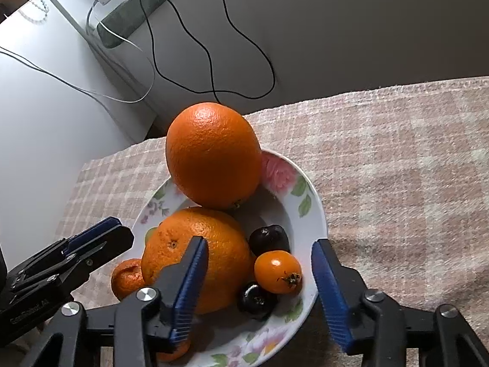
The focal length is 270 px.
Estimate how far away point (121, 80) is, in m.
0.626
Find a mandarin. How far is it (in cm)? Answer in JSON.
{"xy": [127, 277], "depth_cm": 16.7}
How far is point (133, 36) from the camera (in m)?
0.495
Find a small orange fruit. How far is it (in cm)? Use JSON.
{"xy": [278, 272], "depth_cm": 13.1}
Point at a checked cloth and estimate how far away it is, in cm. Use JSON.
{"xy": [449, 185], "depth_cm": 14.9}
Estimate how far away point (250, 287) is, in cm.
14.4
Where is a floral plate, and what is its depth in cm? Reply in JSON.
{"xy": [307, 198], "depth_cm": 16.4}
